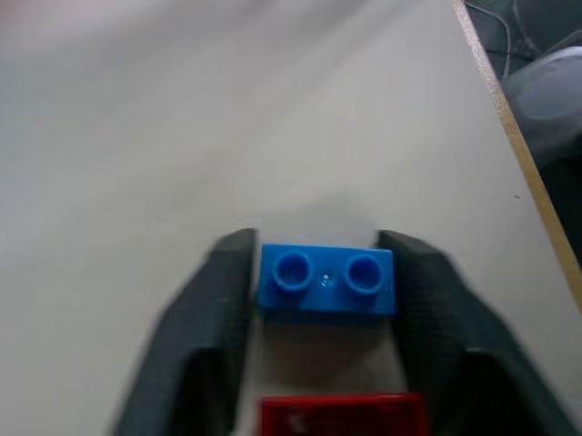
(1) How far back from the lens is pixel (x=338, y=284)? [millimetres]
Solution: Depth: 89 millimetres.
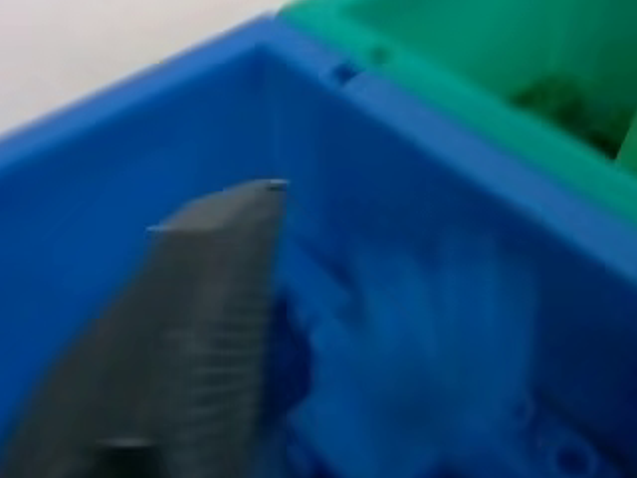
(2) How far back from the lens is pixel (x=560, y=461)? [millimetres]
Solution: Depth: 161 millimetres.
